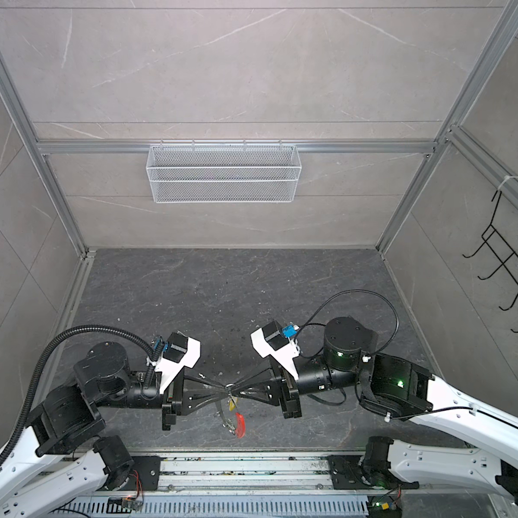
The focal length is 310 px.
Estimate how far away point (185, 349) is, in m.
0.443
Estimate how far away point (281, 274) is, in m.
1.153
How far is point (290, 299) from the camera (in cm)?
108.2
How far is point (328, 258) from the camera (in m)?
1.202
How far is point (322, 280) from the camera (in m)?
1.138
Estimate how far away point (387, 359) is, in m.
0.478
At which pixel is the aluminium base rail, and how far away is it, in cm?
(194, 485), 74.5 cm
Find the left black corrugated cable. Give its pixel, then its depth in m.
(135, 342), 0.430 m
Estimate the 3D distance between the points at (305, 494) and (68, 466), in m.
0.522
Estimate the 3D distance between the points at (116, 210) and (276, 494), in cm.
97.5
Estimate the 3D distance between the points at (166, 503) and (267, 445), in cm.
26.9
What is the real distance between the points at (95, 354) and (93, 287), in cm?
73.7
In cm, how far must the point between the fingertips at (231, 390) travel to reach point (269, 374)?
7.3
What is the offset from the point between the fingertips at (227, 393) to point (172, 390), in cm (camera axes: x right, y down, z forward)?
-8.3, -2.1, -4.4
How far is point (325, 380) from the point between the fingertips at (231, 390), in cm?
14.9
